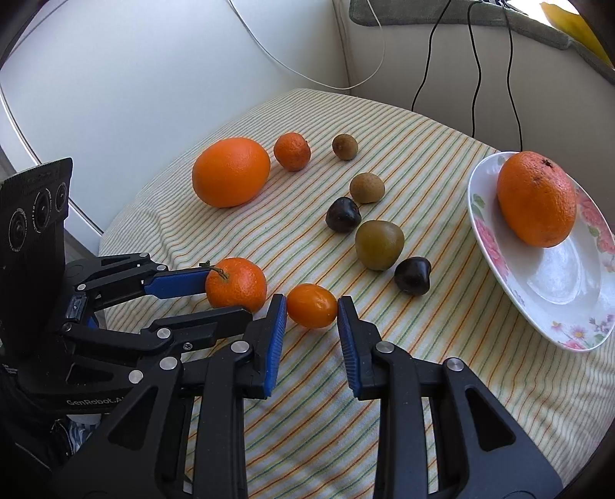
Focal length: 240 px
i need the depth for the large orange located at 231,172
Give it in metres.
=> 0.184 m
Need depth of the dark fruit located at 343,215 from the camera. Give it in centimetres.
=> 16.4 cm
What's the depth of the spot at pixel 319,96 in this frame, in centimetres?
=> 34.1 cm
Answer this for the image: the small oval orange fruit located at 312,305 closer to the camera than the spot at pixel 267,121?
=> yes
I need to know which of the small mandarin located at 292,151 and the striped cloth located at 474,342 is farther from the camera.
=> the small mandarin
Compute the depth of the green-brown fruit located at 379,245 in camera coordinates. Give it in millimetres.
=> 137 mm
